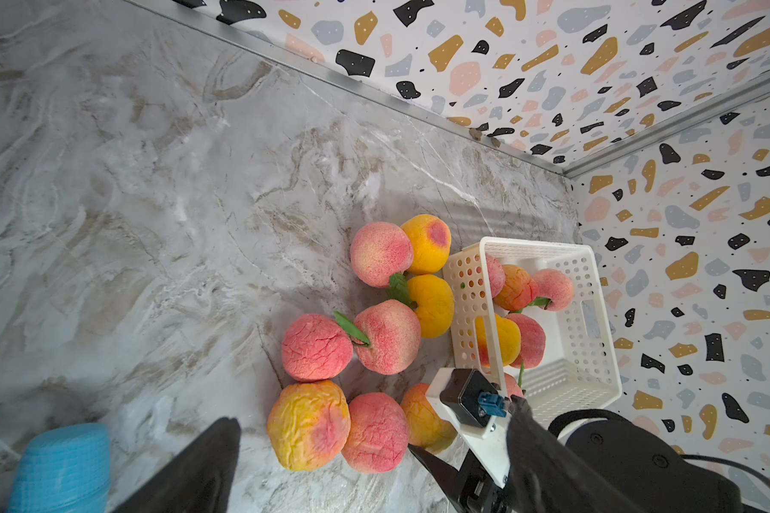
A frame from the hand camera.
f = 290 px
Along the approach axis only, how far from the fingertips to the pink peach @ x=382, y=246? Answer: 0.214 meters
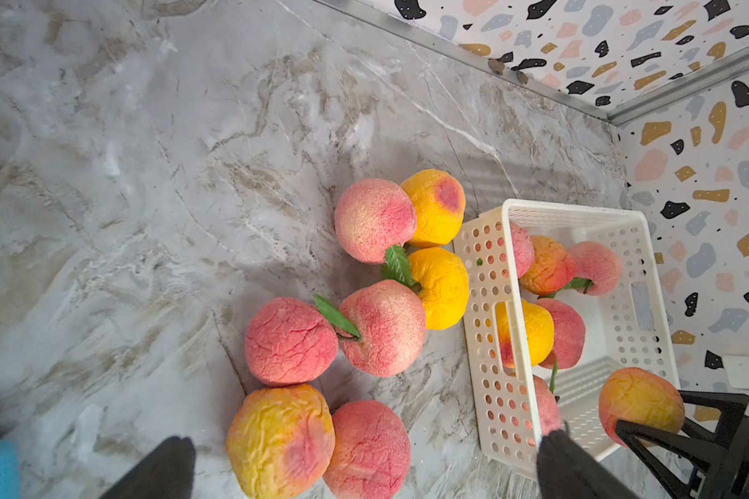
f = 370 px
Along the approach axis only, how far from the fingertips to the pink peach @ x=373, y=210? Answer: 0.213 meters
